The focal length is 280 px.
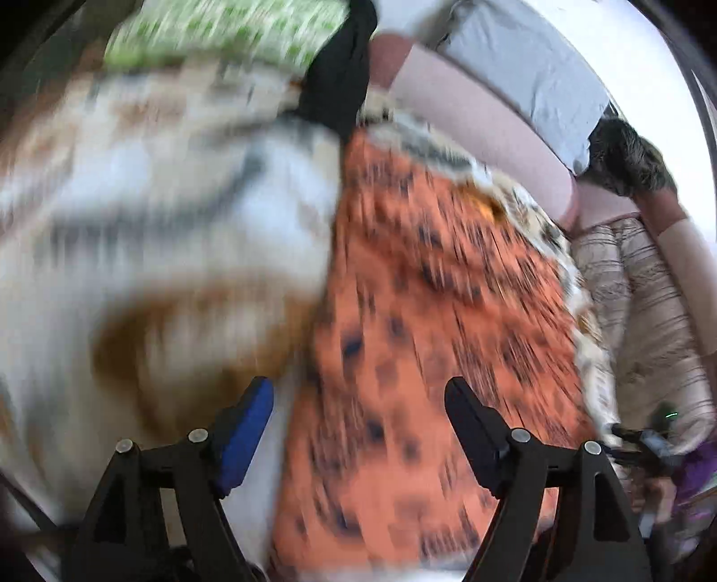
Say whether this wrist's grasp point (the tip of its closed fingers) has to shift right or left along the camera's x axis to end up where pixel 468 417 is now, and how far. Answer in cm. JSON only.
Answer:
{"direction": "right", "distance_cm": 3.8}

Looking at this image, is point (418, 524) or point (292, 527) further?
point (418, 524)

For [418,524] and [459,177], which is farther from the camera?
[459,177]

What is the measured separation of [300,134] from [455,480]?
41.8 cm

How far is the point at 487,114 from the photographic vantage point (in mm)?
480

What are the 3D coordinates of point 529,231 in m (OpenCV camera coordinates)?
(0.422, -0.186, 0.559)

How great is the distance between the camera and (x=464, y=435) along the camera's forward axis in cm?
8.4

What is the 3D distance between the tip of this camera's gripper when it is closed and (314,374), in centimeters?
5.9

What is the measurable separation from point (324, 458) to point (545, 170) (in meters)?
0.826

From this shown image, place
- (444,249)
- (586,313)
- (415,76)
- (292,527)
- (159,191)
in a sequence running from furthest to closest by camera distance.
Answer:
1. (586,313)
2. (415,76)
3. (444,249)
4. (159,191)
5. (292,527)

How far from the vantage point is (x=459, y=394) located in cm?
9.3

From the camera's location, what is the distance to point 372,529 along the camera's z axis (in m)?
0.146

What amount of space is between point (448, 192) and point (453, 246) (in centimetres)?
12.9

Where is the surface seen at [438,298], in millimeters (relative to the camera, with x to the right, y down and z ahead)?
(80, -9, 263)

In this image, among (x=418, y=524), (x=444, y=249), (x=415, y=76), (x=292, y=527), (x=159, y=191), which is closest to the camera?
(x=292, y=527)

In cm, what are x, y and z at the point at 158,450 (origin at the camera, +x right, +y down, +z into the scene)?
(-6.2, 4.4, 6.1)

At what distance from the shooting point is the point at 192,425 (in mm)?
134

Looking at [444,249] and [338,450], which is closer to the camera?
[338,450]

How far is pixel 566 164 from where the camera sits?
0.594m

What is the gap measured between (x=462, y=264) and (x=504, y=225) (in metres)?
0.234

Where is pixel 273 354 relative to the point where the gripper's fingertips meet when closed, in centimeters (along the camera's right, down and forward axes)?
(-5.6, -0.3, 4.6)

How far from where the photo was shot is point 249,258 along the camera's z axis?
0.197m

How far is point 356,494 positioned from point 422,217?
0.274 m

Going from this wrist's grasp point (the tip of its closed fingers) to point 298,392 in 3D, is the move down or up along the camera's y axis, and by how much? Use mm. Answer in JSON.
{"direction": "down", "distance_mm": 22}

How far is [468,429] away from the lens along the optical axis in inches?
3.25

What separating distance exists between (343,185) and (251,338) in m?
0.210

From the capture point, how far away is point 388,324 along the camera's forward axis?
0.730 feet
